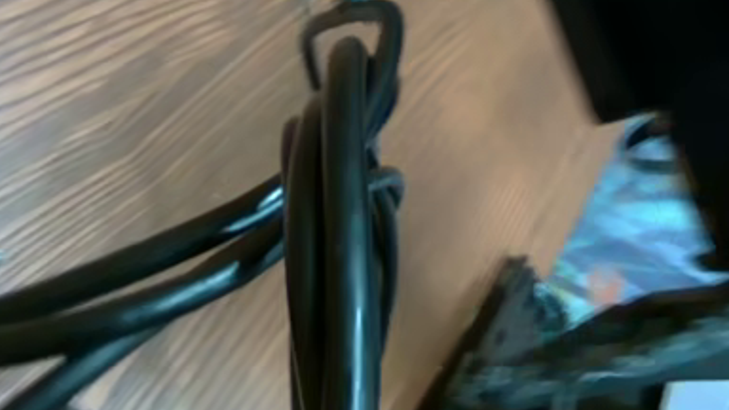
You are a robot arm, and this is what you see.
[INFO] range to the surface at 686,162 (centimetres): 16.0
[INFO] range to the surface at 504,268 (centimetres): 57.1
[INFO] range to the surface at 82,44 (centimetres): 32.5
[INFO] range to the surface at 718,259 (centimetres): 15.6
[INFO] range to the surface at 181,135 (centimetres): 35.8
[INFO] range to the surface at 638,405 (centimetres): 35.6
